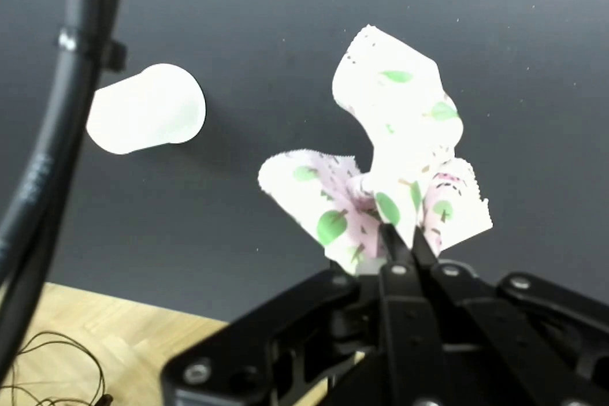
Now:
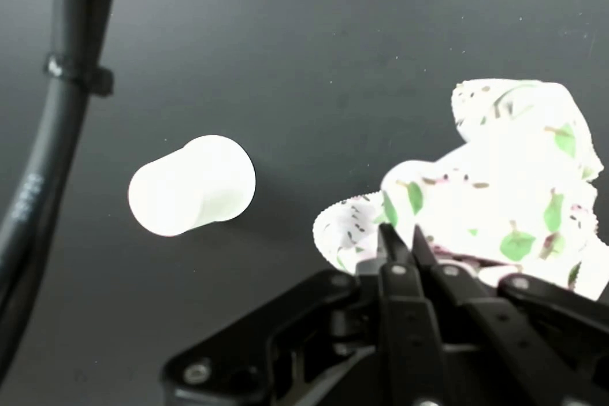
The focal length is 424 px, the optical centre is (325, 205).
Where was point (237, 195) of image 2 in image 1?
[189, 120]
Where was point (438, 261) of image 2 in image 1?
moved
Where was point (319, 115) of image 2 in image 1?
[269, 63]
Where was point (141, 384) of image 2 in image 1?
[93, 264]
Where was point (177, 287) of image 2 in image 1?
[129, 190]
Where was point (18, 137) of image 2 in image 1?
out of view
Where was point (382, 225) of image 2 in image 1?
moved
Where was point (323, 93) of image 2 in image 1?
[275, 44]
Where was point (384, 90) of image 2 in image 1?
[329, 52]
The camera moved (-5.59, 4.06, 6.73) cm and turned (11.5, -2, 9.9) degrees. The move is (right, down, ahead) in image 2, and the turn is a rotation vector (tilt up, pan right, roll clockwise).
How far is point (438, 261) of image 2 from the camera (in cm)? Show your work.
In image 1: it moved, so can't triangulate
Depth: about 13.7 cm
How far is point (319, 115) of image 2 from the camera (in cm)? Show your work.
In image 1: (269, 63)
Lens distortion: small
Without the rotation = (269, 63) rotated by (-11.5, 2, -9.9) degrees = (271, 163)
Parallax in x = 271 - 319 = -48 px
Pixels from centre = 271 - 325 = -54 px
Depth = (focal length * move right - pixels from centre * move ahead) / parallax = (424 * (-5.59) - (-54) * 6.73) / (-48) = (-2370.16 - (-363.42)) / (-48) = -2006.74 / (-48) = 41.8 cm
